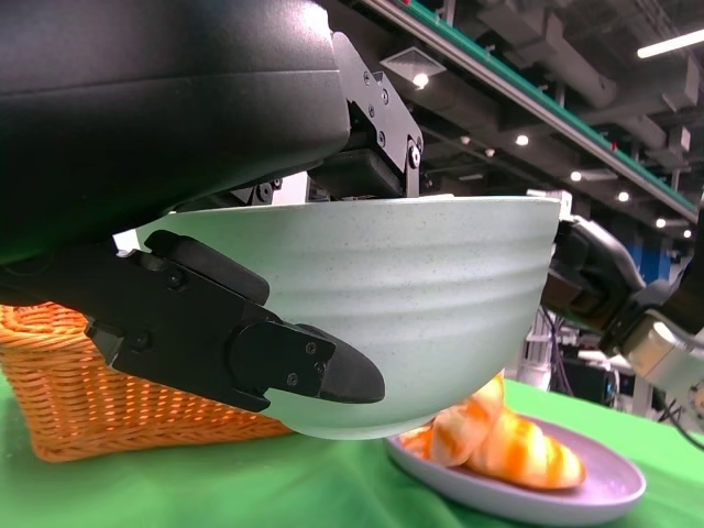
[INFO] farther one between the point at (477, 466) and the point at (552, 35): point at (552, 35)
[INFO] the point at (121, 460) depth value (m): 0.276
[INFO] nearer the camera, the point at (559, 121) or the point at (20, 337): point at (20, 337)
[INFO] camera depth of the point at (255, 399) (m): 0.110
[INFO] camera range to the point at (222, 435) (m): 0.316
